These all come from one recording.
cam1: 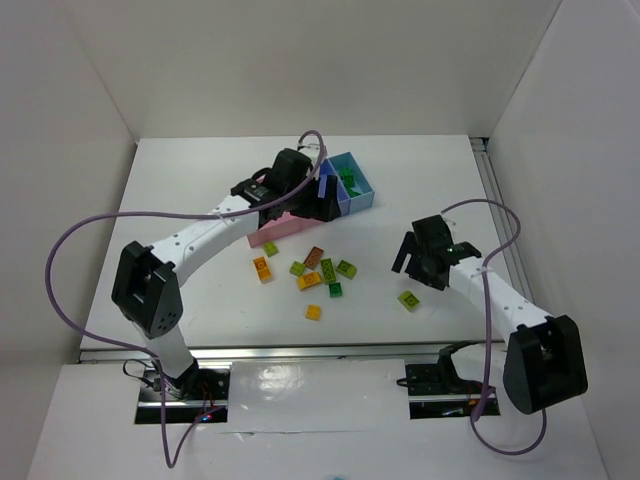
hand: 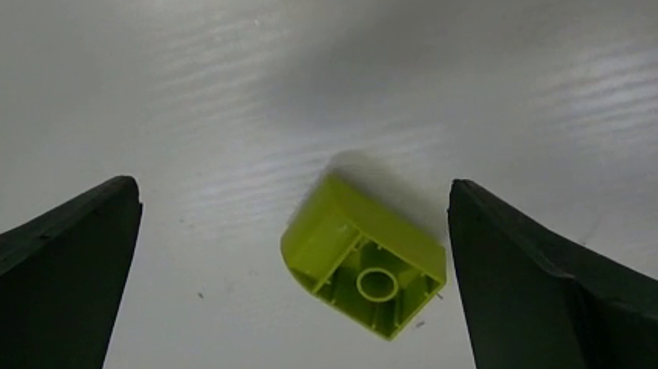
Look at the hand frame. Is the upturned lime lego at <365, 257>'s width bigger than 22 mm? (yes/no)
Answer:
yes
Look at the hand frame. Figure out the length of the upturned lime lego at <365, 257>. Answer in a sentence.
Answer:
End to end, the upturned lime lego at <365, 257> spans about 53 mm.
